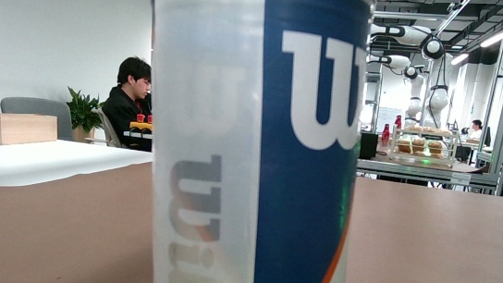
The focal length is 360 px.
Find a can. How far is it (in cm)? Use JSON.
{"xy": [260, 42], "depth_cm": 8.3}
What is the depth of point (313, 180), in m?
0.094
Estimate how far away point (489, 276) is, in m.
0.448
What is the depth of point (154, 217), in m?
0.107
